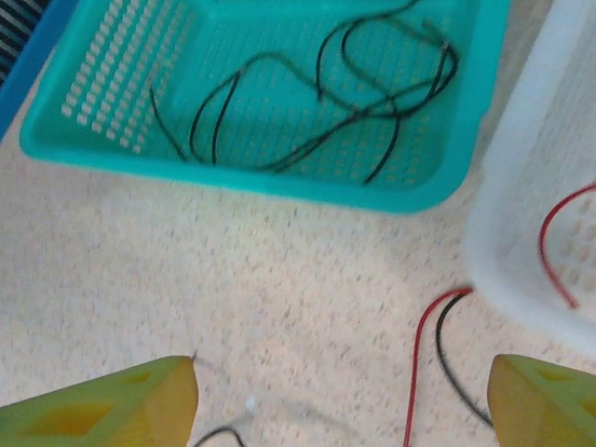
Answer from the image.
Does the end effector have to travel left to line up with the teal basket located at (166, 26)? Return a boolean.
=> True
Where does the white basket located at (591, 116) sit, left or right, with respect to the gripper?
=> Right
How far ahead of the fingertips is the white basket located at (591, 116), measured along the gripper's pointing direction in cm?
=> 21 centimeters
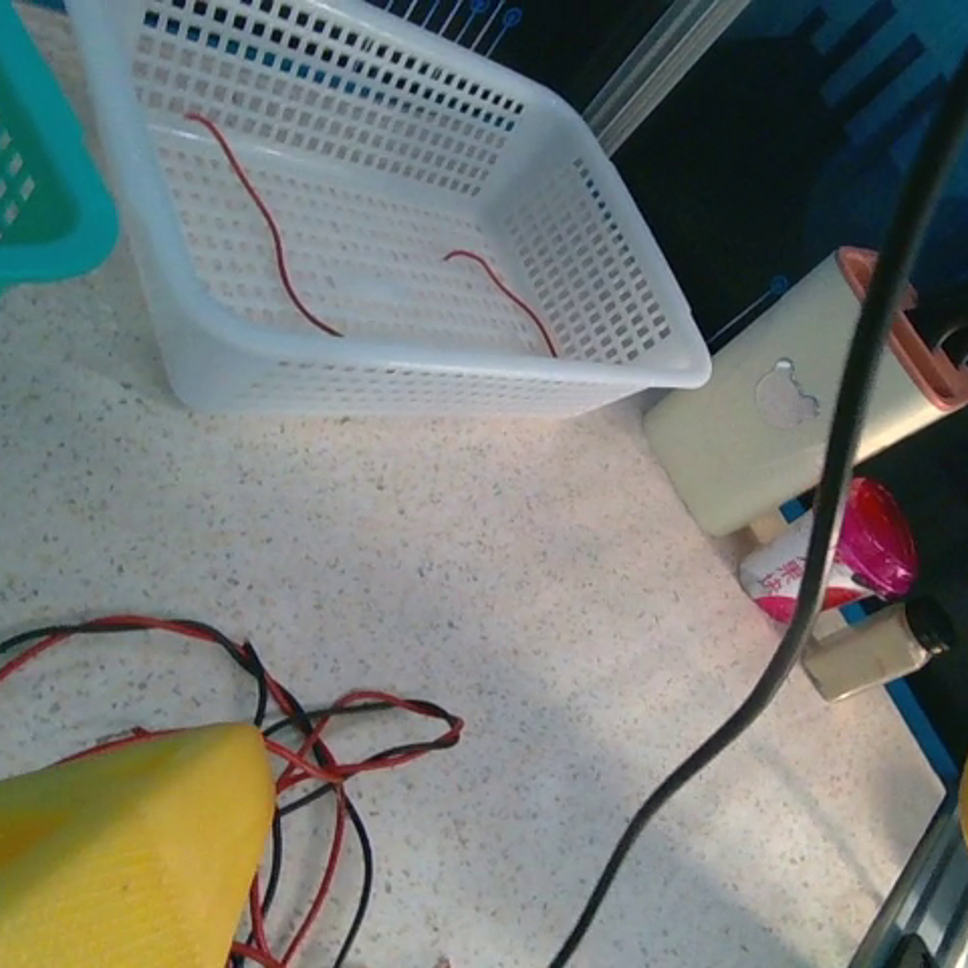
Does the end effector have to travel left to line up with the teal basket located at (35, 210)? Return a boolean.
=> True
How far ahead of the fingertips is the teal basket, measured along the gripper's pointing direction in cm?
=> 22 centimeters
